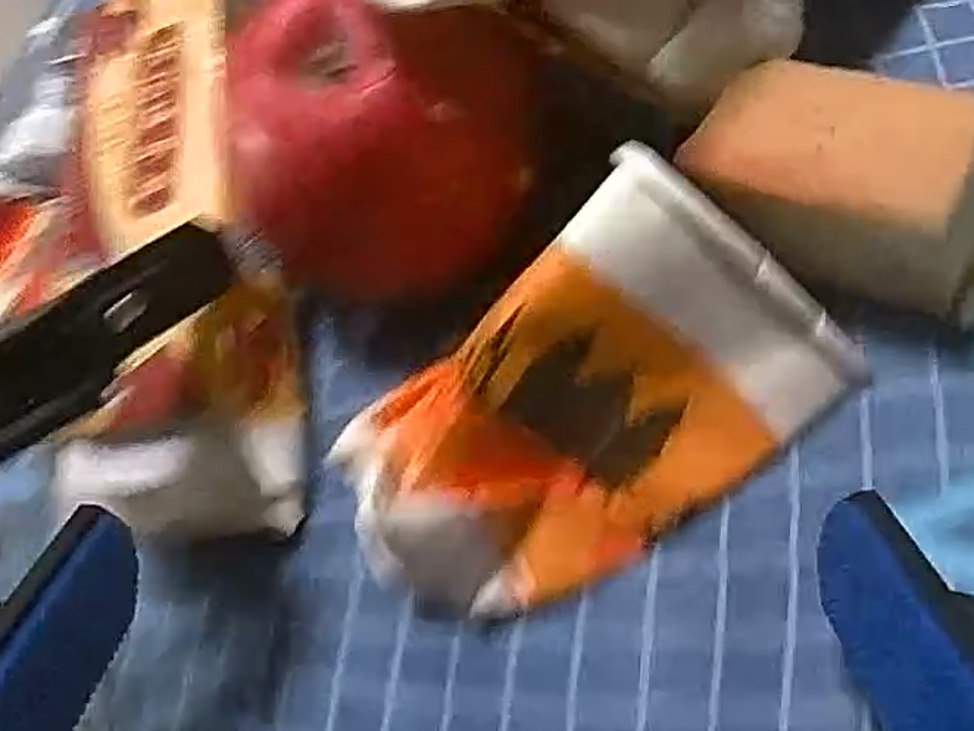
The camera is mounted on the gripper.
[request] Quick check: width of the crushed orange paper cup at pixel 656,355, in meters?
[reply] Roughly 0.050 m.
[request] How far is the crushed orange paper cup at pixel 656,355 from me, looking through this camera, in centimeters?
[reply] The camera is 15.7 cm from the crushed orange paper cup at pixel 656,355.
